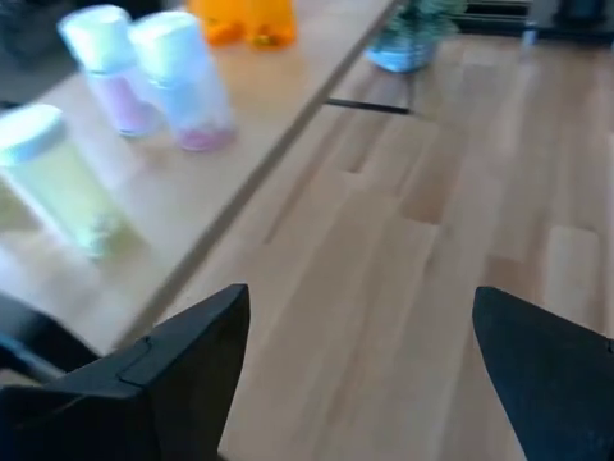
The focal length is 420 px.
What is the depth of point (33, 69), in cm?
283.7
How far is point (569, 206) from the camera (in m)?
0.357
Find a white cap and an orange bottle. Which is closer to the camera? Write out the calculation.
White cap: at (27, 129), depth ≈ 14.0 cm
Orange bottle: at (266, 31), depth ≈ 29.5 cm
Compare the depths: 14.0 < 29.5
Closer to the camera: white cap
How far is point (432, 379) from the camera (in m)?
0.271
